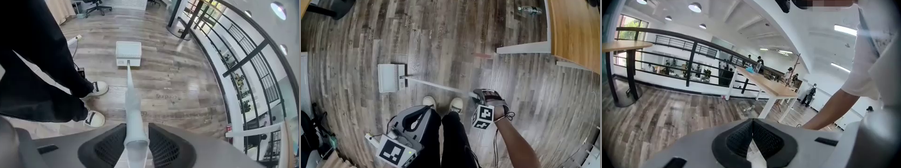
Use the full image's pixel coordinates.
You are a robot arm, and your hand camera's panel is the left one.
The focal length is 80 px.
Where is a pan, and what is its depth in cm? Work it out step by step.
Pixel: (129, 54)
Edge pixels: (115, 54), (141, 54)
Span in pixels = 141 - 115 = 26 px
Physical span ≈ 23.4 cm
Depth = focal length · physical span / span in pixels = 80 · 23.4 / 26 = 72.0 cm
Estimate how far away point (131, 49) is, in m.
0.692
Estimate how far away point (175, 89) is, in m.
0.768
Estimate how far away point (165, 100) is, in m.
0.702
